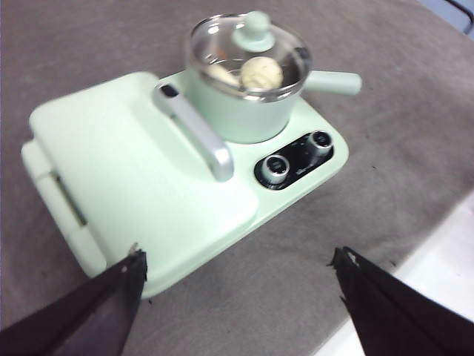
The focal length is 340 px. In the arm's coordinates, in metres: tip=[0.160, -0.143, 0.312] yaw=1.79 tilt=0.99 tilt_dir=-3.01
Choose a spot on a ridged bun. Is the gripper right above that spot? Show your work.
Ridged bun: at (261, 73)
Going straight down, the gripper lands: below the picture
Gap right in the picture ≈ 0.041 m
Gap up in the picture ≈ 0.301 m
Picture right, in the arm's axes = (cos(yaw), sin(yaw)) = (cos(1.79), sin(1.79)) = (-0.217, 0.976)
Picture up, in the arm's axes = (-sin(yaw), cos(yaw)) = (-0.976, -0.217)
Move = gap right * picture right + gap up * picture up = 0.041 * (-0.217, 0.976) + 0.301 * (-0.976, -0.217) = (-0.303, -0.025) m
New position = tip + move = (0.160, -0.143) + (-0.303, -0.025) = (-0.143, -0.168) m
Length of the move = sqrt((-0.303)^2 + (-0.025)^2) = 0.304 m
Lined up (within 0.02 m)? 0.304 >= 0.02, so no
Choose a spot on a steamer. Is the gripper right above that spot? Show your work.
Steamer: at (244, 110)
Going straight down, the gripper lands: below the picture
Gap right in the picture ≈ 0.022 m
Gap up in the picture ≈ 0.247 m
Picture right, in the arm's axes = (cos(yaw), sin(yaw)) = (cos(1.79), sin(1.79)) = (-0.217, 0.976)
Picture up, in the arm's axes = (-sin(yaw), cos(yaw)) = (-0.976, -0.217)
Move = gap right * picture right + gap up * picture up = 0.022 * (-0.217, 0.976) + 0.247 * (-0.976, -0.217) = (-0.246, -0.032) m
New position = tip + move = (0.160, -0.143) + (-0.246, -0.032) = (-0.086, -0.175) m
Length of the move = sqrt((-0.246)^2 + (-0.032)^2) = 0.248 m
Lined up (within 0.02 m)? 0.248 >= 0.02, so no
